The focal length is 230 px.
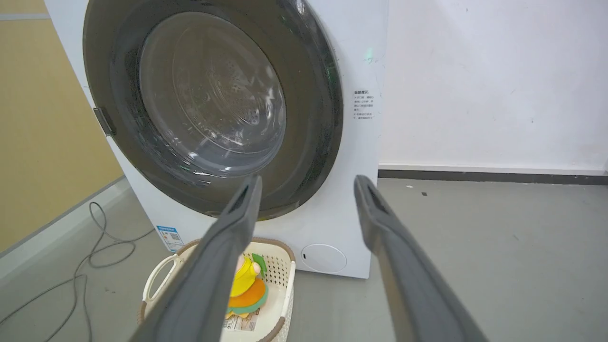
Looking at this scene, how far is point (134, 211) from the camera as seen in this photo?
3.235ft

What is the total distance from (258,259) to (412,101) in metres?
0.725

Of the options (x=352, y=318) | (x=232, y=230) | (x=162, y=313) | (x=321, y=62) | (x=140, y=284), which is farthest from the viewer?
(x=140, y=284)

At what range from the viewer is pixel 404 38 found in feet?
2.389

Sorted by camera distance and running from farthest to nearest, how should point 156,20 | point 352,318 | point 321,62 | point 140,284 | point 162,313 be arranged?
1. point 140,284
2. point 352,318
3. point 156,20
4. point 321,62
5. point 162,313

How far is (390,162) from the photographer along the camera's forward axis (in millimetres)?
957

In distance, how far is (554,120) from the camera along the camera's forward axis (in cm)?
74.6

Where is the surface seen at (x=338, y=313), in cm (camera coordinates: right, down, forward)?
(8.3, 34.1, 54.9)

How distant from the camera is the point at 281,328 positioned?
16.95 inches

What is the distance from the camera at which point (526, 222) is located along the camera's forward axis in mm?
717

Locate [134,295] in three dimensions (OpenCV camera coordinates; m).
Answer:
(-0.482, 0.354, 0.638)

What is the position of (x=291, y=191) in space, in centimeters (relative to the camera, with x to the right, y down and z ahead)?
(-2.4, 4.0, 44.5)

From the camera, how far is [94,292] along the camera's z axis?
0.655 metres

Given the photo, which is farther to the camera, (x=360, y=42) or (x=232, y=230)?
(x=360, y=42)

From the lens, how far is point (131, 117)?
1.519 feet

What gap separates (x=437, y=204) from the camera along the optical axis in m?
0.832

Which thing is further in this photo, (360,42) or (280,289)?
(280,289)

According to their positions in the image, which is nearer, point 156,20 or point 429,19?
point 156,20

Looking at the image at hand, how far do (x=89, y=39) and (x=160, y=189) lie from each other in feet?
1.001

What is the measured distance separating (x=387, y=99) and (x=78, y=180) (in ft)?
4.184

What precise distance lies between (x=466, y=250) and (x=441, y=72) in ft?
1.845

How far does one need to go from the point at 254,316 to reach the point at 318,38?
0.596 metres

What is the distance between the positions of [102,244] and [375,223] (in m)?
1.104
